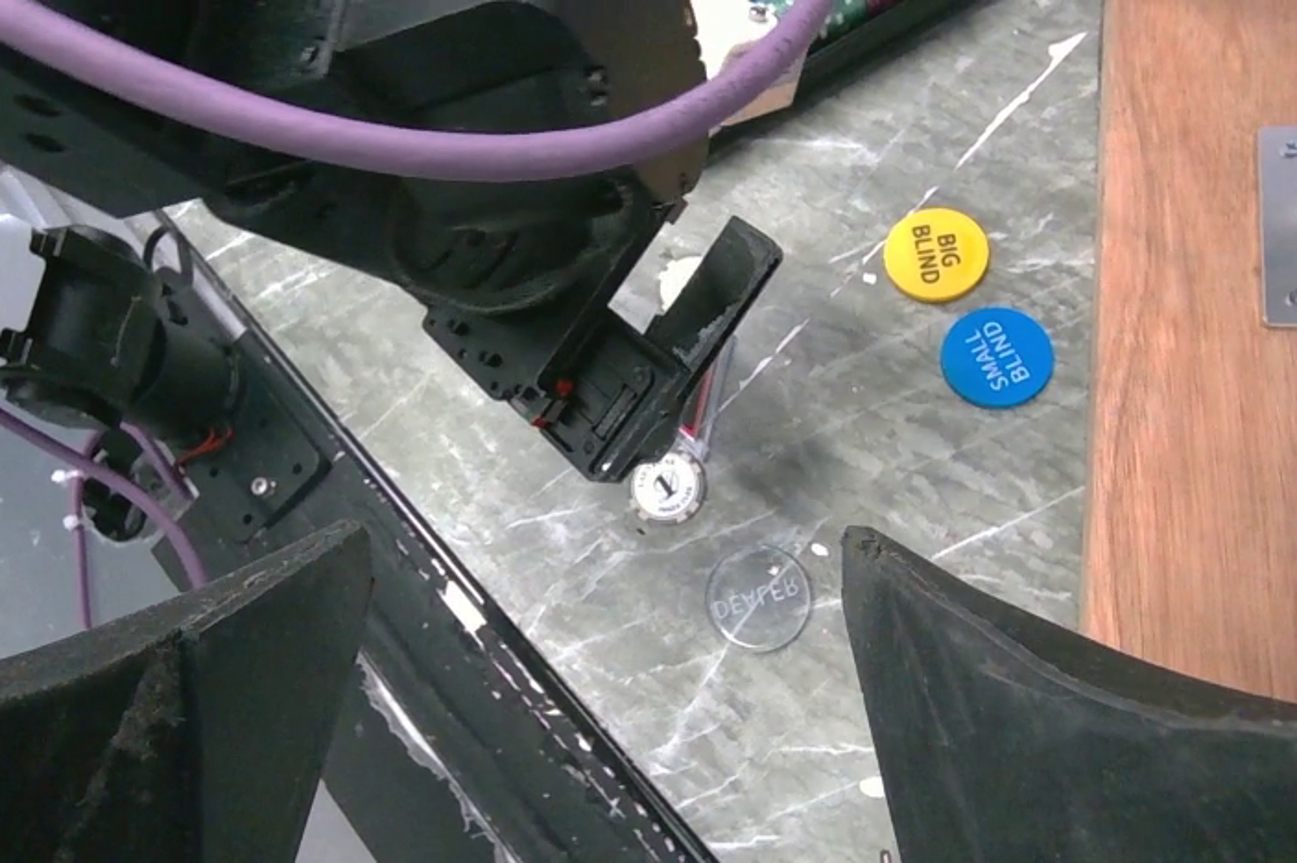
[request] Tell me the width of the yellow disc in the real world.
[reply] approx. 5.0 cm
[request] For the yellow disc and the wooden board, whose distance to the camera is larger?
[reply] the yellow disc
